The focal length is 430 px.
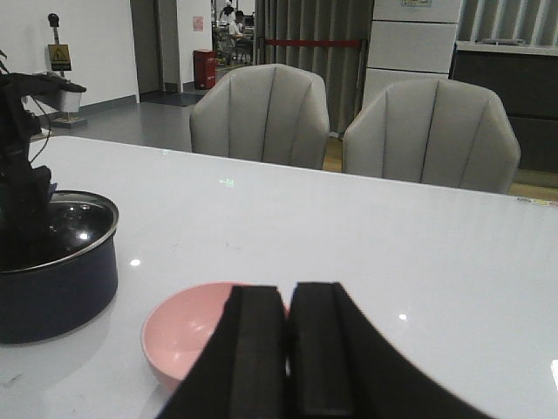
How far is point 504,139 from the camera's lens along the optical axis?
3.793 feet

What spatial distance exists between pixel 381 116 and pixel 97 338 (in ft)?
3.518

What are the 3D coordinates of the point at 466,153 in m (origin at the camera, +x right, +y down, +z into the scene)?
(0.551, -0.134, 1.249)

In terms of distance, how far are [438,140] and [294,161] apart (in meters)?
0.449

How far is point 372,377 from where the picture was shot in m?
0.073

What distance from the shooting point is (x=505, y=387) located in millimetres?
410

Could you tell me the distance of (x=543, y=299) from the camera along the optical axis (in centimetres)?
54.3

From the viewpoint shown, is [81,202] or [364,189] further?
[364,189]

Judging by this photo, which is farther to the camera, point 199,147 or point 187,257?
point 199,147

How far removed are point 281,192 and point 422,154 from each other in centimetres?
66.5

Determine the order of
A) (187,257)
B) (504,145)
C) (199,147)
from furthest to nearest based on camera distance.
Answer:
1. (199,147)
2. (504,145)
3. (187,257)

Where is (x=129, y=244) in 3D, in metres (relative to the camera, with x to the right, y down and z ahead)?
(-0.214, 0.066, 0.629)

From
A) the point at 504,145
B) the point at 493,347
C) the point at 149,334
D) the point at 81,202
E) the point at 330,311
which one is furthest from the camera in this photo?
the point at 504,145

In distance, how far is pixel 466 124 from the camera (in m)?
1.249

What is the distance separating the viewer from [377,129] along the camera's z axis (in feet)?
4.275

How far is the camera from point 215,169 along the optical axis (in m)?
0.945

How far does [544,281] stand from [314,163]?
2.745 feet

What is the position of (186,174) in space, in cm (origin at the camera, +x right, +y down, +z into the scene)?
(-19.2, -5.4, 91.5)

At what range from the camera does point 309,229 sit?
70.0cm

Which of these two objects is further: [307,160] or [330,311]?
[307,160]

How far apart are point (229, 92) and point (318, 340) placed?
1.452 metres

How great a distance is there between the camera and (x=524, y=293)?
55.3 centimetres

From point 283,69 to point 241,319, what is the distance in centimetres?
147.1
